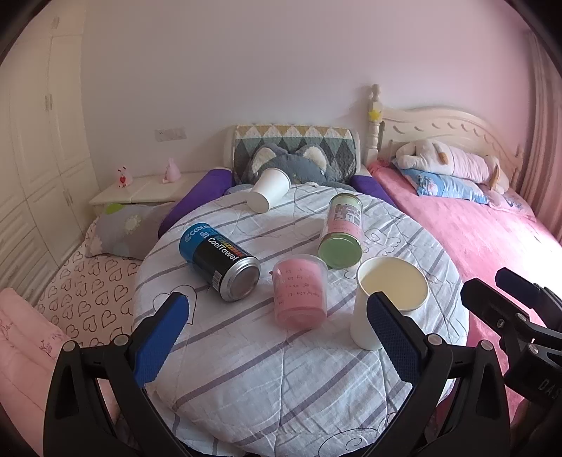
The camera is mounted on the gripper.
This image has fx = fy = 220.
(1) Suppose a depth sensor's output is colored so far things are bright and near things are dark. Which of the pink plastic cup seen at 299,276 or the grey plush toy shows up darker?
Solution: The pink plastic cup.
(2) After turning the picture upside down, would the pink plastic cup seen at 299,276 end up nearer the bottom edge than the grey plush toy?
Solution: No.
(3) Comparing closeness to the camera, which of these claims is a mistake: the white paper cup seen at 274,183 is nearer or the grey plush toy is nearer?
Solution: The grey plush toy is nearer.
